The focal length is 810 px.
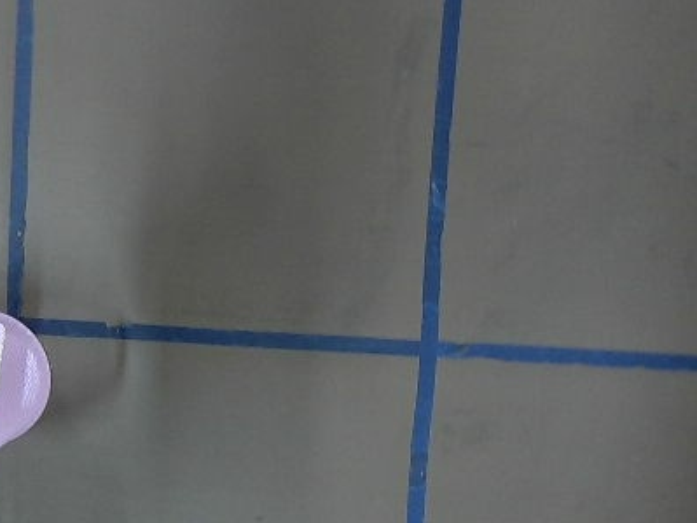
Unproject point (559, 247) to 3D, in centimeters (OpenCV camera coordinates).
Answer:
(12.1, -0.8, 47.9)

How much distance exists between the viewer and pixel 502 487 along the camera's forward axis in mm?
488

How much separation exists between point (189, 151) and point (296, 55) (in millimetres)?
82

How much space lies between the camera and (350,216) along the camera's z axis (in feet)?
1.551

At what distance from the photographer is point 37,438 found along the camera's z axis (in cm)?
47.6

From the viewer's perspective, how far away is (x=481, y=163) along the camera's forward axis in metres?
0.473

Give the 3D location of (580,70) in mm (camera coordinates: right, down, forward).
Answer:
(130, -107, 472)

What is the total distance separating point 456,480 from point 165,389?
0.182m

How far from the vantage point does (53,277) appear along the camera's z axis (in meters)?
0.469

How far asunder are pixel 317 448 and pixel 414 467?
0.059m

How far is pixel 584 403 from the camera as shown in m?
0.486

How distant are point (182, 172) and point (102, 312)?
3.77 inches

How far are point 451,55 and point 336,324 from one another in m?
0.167

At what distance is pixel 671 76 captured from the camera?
0.474m

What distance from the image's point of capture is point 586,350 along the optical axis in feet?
1.586

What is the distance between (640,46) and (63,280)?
0.356 metres

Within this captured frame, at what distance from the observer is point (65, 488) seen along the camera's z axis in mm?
479

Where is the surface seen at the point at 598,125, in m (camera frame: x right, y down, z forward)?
(0.141, -0.077, 0.474)
